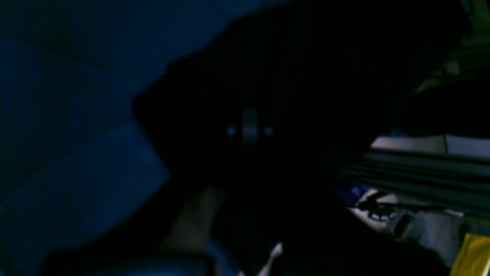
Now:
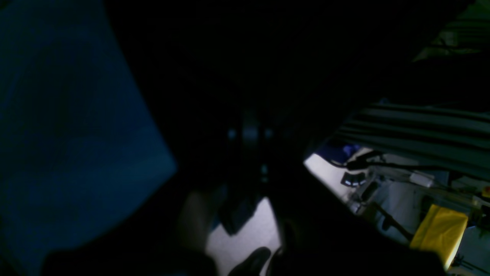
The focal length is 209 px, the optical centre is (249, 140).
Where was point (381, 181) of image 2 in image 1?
[413, 212]
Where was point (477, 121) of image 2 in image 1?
[467, 163]
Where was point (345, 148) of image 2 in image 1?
[354, 190]
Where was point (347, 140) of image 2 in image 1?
[355, 182]
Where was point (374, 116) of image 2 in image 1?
[376, 160]
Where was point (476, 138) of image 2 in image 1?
[468, 180]
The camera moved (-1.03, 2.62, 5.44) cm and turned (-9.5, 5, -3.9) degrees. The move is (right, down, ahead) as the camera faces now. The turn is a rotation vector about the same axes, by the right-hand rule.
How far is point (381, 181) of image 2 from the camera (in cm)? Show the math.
In image 1: (413, 212)
Lens distortion: small
Without the rotation = (413, 212) rotated by (9.5, -5, 3.9) degrees = (376, 181)
Shift in x = 376 - 381 = -5 px, too small to triangulate
Depth by eye ≈ 211.1 cm
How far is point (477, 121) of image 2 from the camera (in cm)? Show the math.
In image 1: (467, 163)
Lens distortion: too large to triangulate
Depth by eye ≈ 24.9 cm
